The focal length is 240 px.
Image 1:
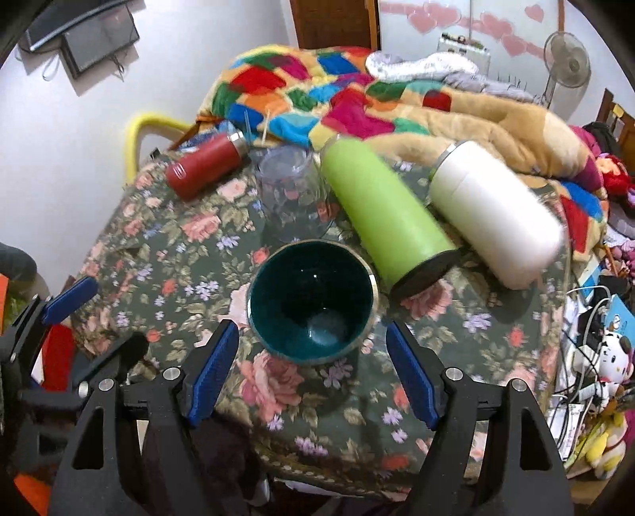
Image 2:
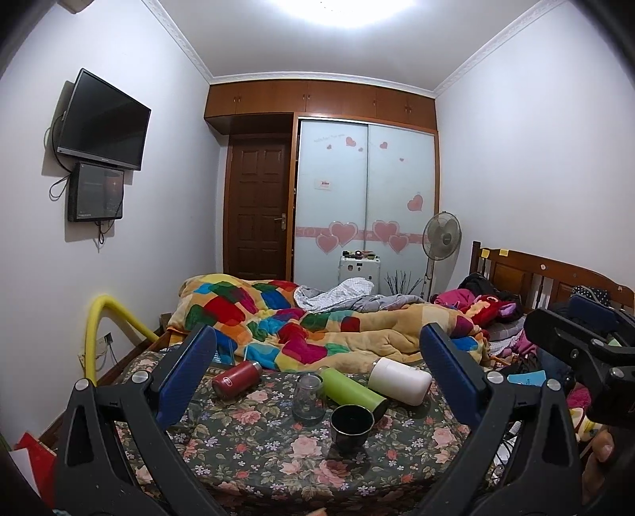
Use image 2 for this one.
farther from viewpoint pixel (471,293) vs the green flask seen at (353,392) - pixel (471,293)
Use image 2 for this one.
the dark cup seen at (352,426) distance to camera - 36cm
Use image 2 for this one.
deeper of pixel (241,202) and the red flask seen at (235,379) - pixel (241,202)
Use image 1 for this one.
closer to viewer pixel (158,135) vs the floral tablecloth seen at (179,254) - the floral tablecloth seen at (179,254)
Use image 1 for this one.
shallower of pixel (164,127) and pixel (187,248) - pixel (187,248)
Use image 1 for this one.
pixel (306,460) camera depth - 27cm
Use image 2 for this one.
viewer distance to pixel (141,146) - 117cm
